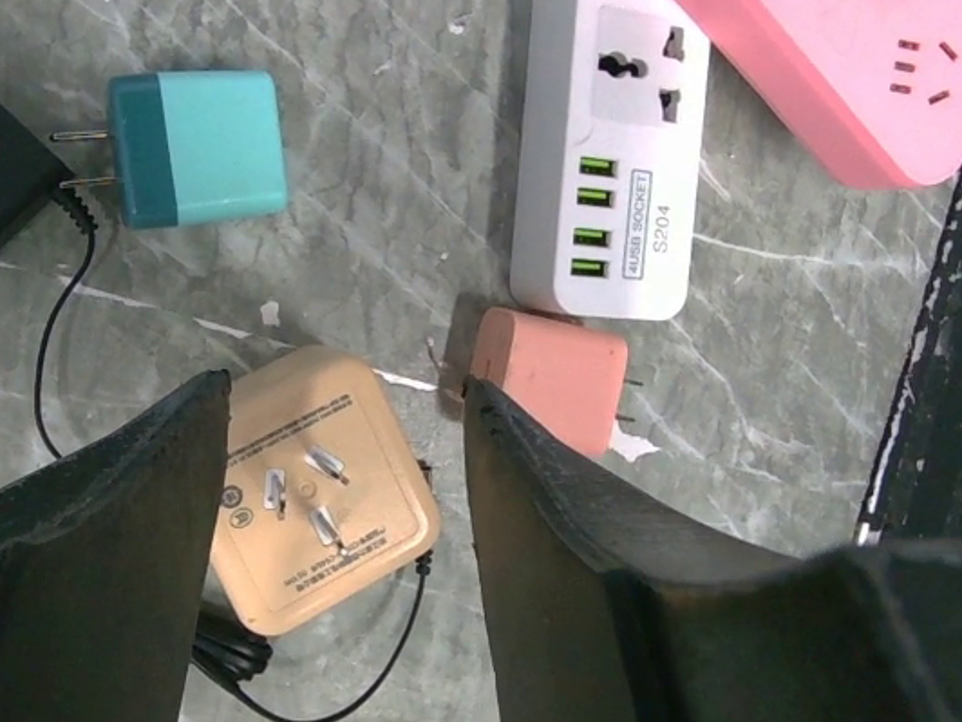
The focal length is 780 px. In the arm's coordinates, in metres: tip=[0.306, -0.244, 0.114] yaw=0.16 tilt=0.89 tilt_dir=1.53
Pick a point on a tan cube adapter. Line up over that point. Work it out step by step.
Tan cube adapter: at (328, 511)
Where the gripper would land: (303, 365)
Offset right in the picture ≈ 0.006 m
Offset up in the picture ≈ -0.036 m
Picture right, in the arm's axes = (cos(yaw), sin(yaw)) = (cos(0.16), sin(0.16)) = (0.987, 0.159)
Picture up, in the arm's axes = (-sin(yaw), cos(yaw)) = (-0.159, 0.987)
Move = offset right · picture right + offset up · picture up = 0.006 · (0.987, 0.159) + (-0.036) · (-0.159, 0.987) = (0.012, -0.035) m
New position = tip + move = (0.306, -0.244) + (0.012, -0.035) = (0.318, -0.279) m
Length of the move = √(0.012² + (-0.035)²) = 0.037 m
Lined up already (within 0.02 m)? 0.037 ≥ 0.02, so no
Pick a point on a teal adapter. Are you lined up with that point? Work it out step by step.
Teal adapter: at (194, 127)
Where the gripper would land: (303, 365)
Offset right in the picture ≈ -0.026 m
Offset up in the picture ≈ 0.062 m
Picture right, in the arm's axes = (cos(yaw), sin(yaw)) = (cos(0.16), sin(0.16)) = (0.987, 0.159)
Picture up, in the arm's axes = (-sin(yaw), cos(yaw)) = (-0.159, 0.987)
Move = offset right · picture right + offset up · picture up = -0.026 · (0.987, 0.159) + 0.062 · (-0.159, 0.987) = (-0.036, 0.057) m
New position = tip + move = (0.306, -0.244) + (-0.036, 0.057) = (0.270, -0.187) m
Length of the move = √((-0.036)² + 0.057²) = 0.067 m
Lined up (within 0.02 m)? 0.067 ≥ 0.02, so no
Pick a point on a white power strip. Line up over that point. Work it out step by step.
White power strip: at (619, 49)
Where the gripper would land: (303, 365)
Offset right in the picture ≈ 0.100 m
Offset up in the picture ≈ 0.093 m
Picture right, in the arm's axes = (cos(yaw), sin(yaw)) = (cos(0.16), sin(0.16)) = (0.987, 0.159)
Picture up, in the arm's axes = (-sin(yaw), cos(yaw)) = (-0.159, 0.987)
Move = offset right · picture right + offset up · picture up = 0.100 · (0.987, 0.159) + 0.093 · (-0.159, 0.987) = (0.084, 0.108) m
New position = tip + move = (0.306, -0.244) + (0.084, 0.108) = (0.390, -0.136) m
Length of the move = √(0.084² + 0.108²) = 0.137 m
Lined up already (within 0.02 m)? 0.137 ≥ 0.02, so no
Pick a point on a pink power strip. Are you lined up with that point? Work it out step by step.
Pink power strip: at (843, 0)
Where the gripper would land: (303, 365)
Offset right in the picture ≈ 0.154 m
Offset up in the picture ≈ 0.104 m
Picture right, in the arm's axes = (cos(yaw), sin(yaw)) = (cos(0.16), sin(0.16)) = (0.987, 0.159)
Picture up, in the arm's axes = (-sin(yaw), cos(yaw)) = (-0.159, 0.987)
Move = offset right · picture right + offset up · picture up = 0.154 · (0.987, 0.159) + 0.104 · (-0.159, 0.987) = (0.135, 0.127) m
New position = tip + move = (0.306, -0.244) + (0.135, 0.127) = (0.441, -0.117) m
Length of the move = √(0.135² + 0.127²) = 0.185 m
Lined up (within 0.02 m)? 0.185 ≥ 0.02, so no
